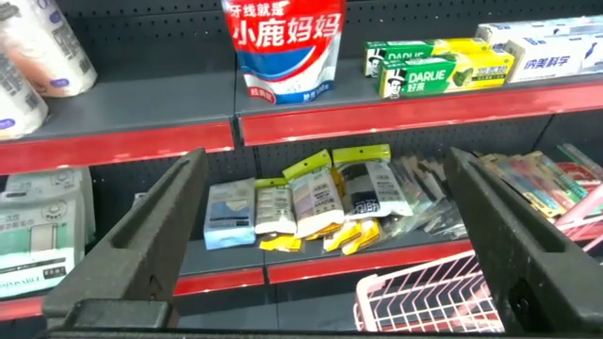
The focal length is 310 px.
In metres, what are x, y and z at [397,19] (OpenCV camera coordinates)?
(0.220, -0.343, 0.713)

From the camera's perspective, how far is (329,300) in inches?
40.46

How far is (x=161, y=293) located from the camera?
0.282 feet

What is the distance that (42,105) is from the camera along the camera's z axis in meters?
0.42

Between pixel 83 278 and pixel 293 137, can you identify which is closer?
pixel 83 278

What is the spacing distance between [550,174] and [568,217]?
1.549 feet

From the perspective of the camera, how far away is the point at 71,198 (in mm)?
719

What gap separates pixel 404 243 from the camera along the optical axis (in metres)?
0.75

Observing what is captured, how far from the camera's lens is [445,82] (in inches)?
16.87

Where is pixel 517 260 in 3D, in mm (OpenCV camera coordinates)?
(58, 25, 83)

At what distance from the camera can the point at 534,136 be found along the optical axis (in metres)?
0.99

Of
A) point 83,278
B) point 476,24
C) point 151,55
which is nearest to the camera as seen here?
point 83,278

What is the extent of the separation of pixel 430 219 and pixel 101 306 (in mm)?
798

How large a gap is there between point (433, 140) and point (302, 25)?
27.65 inches

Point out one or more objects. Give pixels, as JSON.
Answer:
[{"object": "cart", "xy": [424, 297]}]

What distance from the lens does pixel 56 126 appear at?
411mm

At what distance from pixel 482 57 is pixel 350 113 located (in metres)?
0.20

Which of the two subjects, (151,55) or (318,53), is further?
(151,55)
